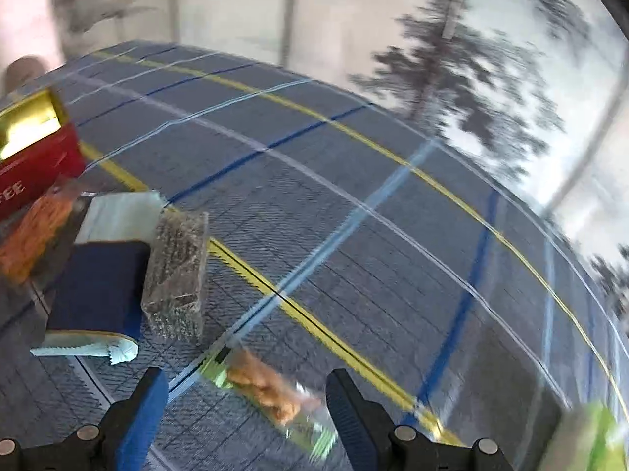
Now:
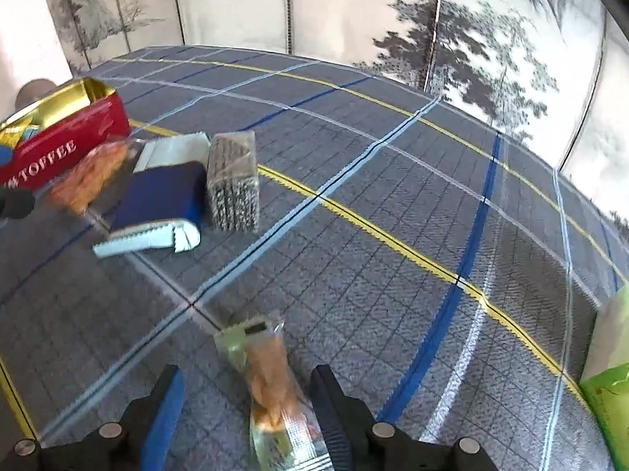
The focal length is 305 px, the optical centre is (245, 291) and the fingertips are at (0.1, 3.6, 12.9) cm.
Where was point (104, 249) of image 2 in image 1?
[39, 351]
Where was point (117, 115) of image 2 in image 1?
[70, 149]
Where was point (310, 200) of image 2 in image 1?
[267, 300]
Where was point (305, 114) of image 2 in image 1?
[282, 162]
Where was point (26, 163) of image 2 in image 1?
out of view
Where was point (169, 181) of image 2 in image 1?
[108, 270]
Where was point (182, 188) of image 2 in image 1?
[120, 284]
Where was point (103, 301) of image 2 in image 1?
[46, 404]
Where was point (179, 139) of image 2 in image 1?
[127, 200]
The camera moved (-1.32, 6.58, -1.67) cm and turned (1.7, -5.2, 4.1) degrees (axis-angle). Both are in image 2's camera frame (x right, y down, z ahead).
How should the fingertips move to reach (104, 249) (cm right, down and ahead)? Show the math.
In image 1: (39, 351)
Lens distortion: too large to triangulate
Depth by eye ≈ 15.9 cm
Right of the camera ≈ -8.0 cm
Down from the camera ≈ -2.4 cm
From the fingertips = (right, down, depth) − fingertips = (-8.0, -2.4, 15.9) − (0.1, 3.6, 12.9) = (-8.1, -6.0, 3.0) cm
Would the fingertips close on that exact spot? no
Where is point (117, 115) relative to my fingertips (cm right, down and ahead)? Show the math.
In image 1: (70, 149)
Lens distortion: too large to triangulate
Depth by eye ≈ 22.6 cm
Right of the camera ≈ -11.7 cm
Down from the camera ≈ -16.0 cm
From the fingertips = (right, down, depth) − fingertips = (-11.7, -16.0, 22.6) − (0.1, 3.6, 12.9) = (-11.8, -19.6, 9.7) cm
Would the fingertips close on that exact spot? no
